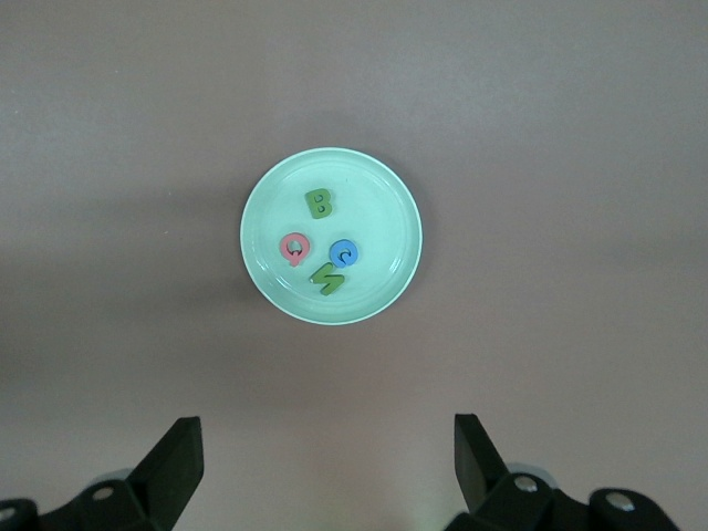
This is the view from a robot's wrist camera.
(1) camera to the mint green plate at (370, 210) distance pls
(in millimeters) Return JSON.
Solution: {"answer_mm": 481}
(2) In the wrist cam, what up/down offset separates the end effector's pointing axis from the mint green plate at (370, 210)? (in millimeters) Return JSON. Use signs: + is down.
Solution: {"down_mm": -86}
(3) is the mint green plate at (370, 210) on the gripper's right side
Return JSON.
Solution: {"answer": true}
